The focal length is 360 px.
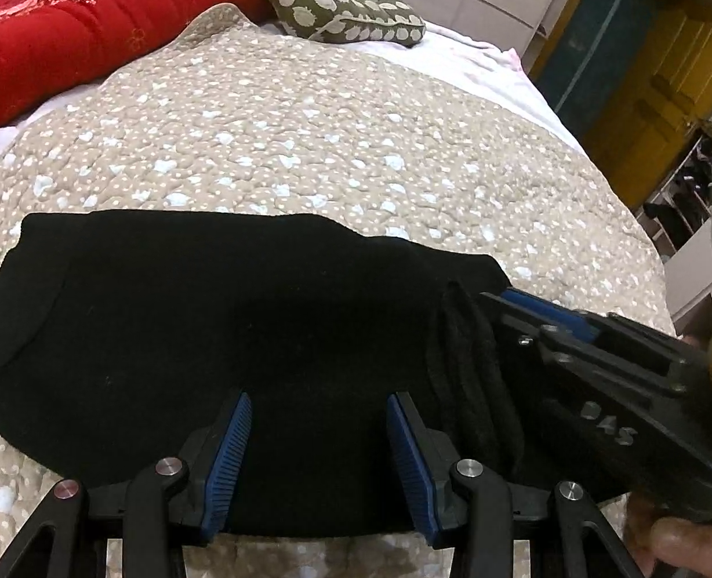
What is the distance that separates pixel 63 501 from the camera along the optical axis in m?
0.047

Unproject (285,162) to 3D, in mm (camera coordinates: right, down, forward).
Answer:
(-53, -99, 264)

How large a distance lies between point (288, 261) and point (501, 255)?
18.9cm

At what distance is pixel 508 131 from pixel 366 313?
46.6 centimetres

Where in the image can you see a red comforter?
(31,36)

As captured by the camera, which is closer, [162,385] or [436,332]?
[162,385]

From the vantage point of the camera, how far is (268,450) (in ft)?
0.407

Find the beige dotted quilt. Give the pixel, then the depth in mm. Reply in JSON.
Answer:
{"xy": [297, 133], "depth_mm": 297}

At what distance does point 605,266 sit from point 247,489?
420 millimetres

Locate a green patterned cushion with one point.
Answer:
(344, 0)

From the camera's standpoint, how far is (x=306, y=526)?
113 millimetres

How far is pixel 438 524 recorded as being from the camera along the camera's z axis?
2.44 inches

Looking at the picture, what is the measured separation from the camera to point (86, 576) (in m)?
0.036

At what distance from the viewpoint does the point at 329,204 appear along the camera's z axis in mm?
245

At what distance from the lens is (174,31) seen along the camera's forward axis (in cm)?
35.1

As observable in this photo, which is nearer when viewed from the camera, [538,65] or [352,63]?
[352,63]

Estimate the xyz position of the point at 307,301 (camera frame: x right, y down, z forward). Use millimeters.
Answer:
(-22, 5, 159)

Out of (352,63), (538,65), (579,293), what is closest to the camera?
(579,293)

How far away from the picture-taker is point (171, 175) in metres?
0.216

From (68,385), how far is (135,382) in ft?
0.107
